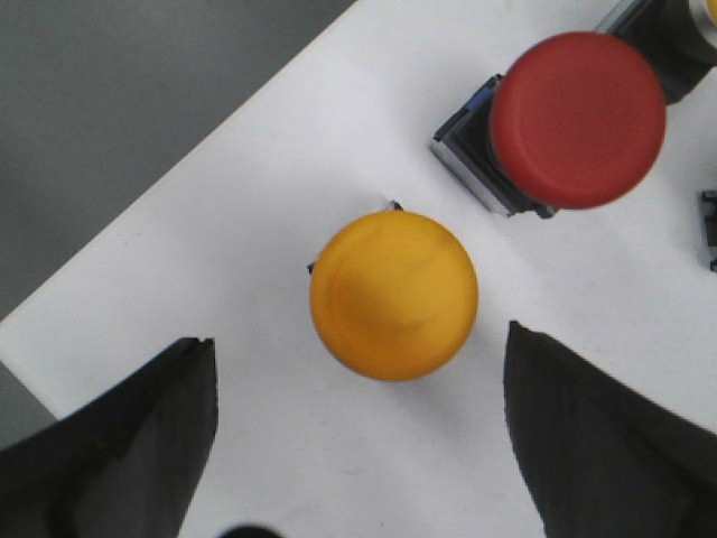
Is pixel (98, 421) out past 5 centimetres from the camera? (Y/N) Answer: Y
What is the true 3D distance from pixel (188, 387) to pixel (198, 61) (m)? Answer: Roughly 0.936 metres in a straight line.
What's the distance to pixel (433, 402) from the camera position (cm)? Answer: It's about 20.1 centimetres away.
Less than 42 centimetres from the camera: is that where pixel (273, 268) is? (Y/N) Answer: Y
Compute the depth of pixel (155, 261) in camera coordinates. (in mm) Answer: It's 195 millimetres away.
